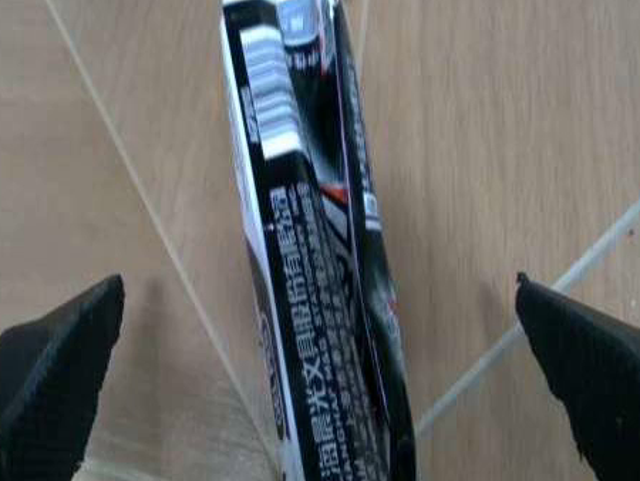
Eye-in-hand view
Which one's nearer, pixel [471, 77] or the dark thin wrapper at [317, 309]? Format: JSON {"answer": "dark thin wrapper at [317, 309]"}
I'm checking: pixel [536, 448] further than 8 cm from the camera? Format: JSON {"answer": true}
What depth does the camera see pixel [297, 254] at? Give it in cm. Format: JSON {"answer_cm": 12.1}
